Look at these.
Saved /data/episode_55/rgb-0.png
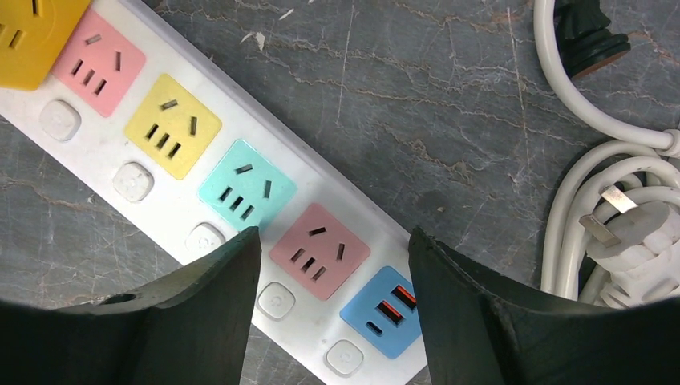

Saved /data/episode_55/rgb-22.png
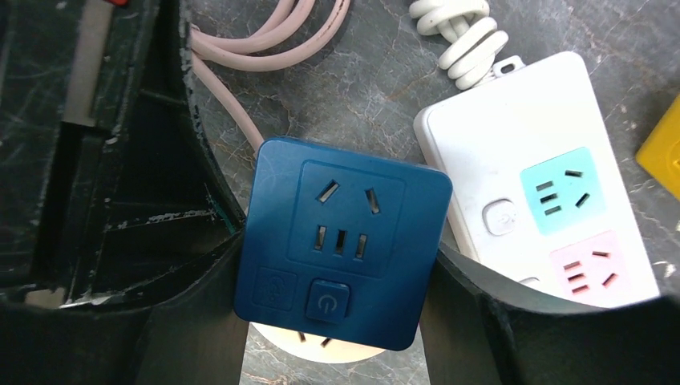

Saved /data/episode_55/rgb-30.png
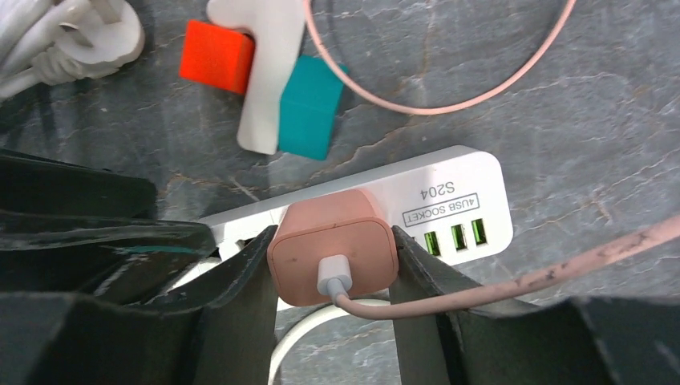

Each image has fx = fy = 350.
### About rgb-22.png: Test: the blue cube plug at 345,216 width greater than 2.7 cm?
Yes

